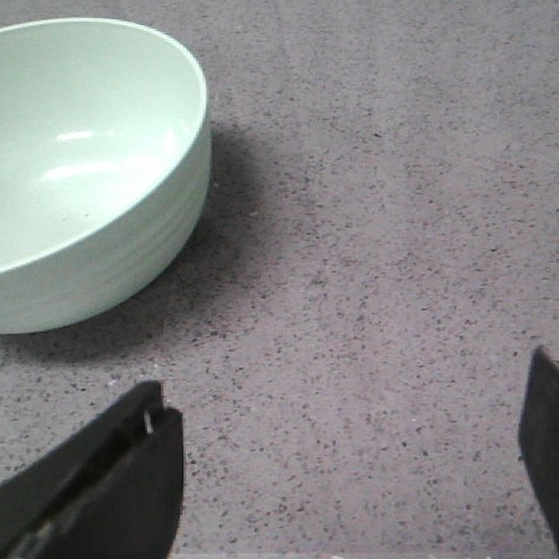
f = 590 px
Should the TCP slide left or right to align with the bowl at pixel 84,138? The answer is left.
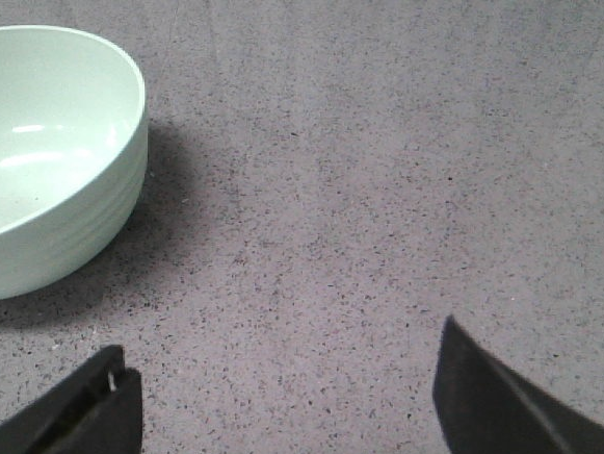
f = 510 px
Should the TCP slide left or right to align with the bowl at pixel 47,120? The answer is left.
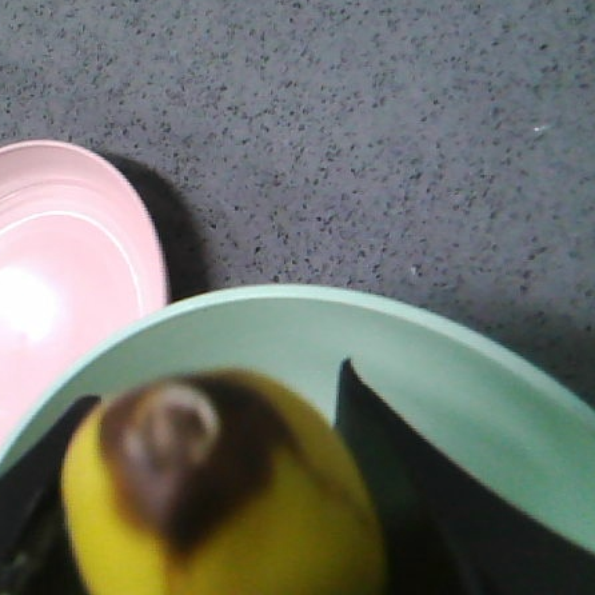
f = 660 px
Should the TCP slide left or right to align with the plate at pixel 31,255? The answer is left.
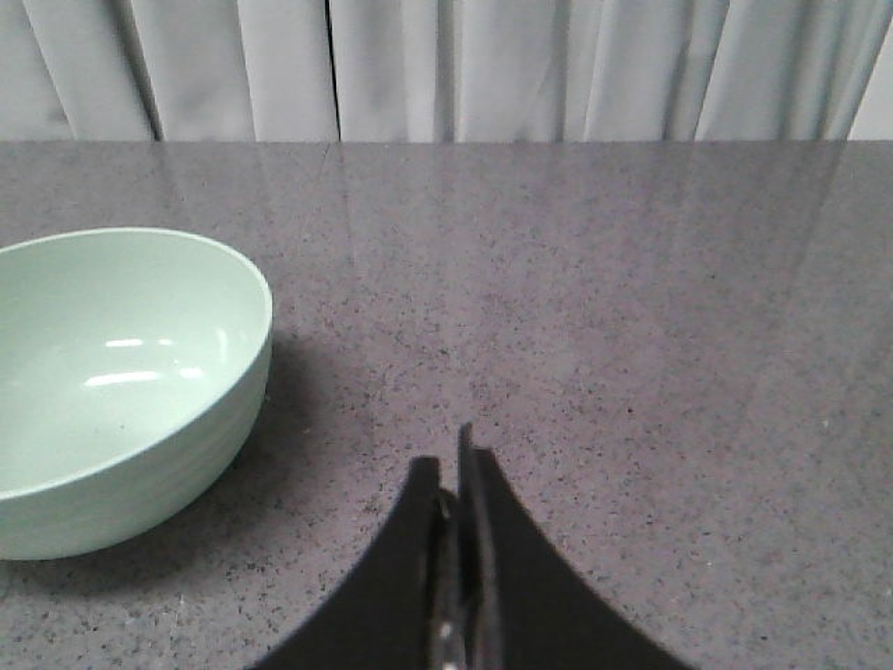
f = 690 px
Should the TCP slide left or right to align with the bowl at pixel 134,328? The answer is left.
